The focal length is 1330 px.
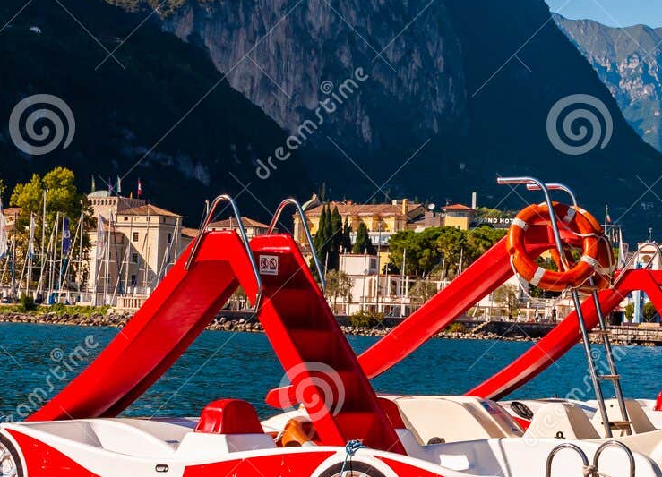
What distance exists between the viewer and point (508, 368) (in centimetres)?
2352

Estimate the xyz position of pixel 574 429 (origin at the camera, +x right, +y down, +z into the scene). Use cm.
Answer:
(374, 293, 2022)

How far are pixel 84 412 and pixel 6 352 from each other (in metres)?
64.2

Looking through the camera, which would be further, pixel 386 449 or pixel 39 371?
pixel 39 371

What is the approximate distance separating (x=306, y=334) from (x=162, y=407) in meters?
27.6

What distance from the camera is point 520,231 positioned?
18.3 metres

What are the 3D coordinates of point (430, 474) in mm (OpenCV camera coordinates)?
(1070, 2550, 14296)

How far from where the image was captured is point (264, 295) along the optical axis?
16.0m

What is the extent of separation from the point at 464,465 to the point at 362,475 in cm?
233

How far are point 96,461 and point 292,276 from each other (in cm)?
378

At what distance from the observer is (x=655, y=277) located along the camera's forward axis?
2266 centimetres

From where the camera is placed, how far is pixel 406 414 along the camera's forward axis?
19703mm

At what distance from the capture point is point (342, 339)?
52.9ft

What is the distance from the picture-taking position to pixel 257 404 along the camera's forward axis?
45387 millimetres

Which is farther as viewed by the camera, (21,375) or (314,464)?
(21,375)

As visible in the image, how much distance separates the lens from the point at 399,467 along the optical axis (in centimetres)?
1457

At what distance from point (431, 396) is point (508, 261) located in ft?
7.49

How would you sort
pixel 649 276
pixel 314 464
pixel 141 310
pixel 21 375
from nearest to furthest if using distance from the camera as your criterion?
pixel 314 464
pixel 141 310
pixel 649 276
pixel 21 375

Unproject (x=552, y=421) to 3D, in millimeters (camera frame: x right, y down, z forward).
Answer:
(3396, 2821, 20252)

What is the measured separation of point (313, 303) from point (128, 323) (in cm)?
306

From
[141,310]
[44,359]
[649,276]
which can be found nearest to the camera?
[141,310]

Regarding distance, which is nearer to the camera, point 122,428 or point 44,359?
point 122,428

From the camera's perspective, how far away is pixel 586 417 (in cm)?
2078
